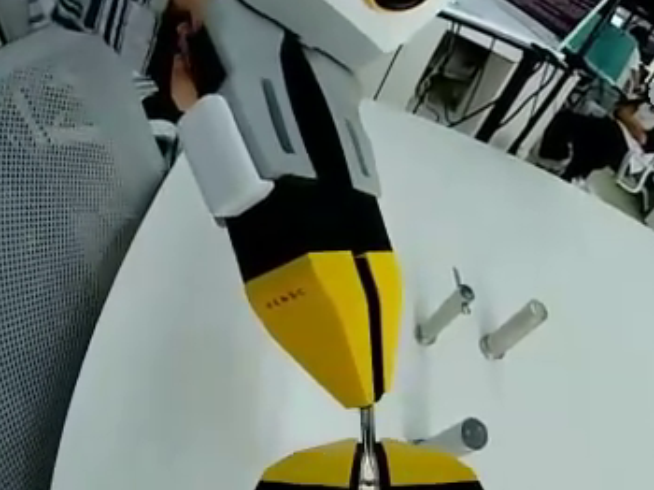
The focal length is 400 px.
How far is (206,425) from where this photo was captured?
21.0 cm

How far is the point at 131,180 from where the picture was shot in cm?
29.5

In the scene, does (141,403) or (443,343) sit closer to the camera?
(141,403)

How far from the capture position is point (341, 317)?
0.10m

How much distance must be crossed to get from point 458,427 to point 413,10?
0.20 metres

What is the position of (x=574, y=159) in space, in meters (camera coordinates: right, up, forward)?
(1.449, 0.524, 1.967)

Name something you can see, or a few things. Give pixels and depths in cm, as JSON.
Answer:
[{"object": "thin metal cotter pin", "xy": [369, 431], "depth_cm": 11.7}]

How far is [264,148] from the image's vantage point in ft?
0.32

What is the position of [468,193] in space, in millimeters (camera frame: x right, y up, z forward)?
(169, 63, 453)

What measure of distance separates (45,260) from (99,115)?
0.373 feet

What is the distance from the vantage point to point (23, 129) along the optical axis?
0.602 feet

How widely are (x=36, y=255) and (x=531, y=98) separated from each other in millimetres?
2140

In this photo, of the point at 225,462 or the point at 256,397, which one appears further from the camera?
the point at 256,397

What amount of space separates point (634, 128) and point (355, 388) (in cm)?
256.2

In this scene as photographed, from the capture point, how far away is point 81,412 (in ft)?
0.61

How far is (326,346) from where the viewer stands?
0.10m

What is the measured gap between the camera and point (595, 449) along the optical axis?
0.27 m

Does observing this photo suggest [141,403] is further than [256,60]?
Yes
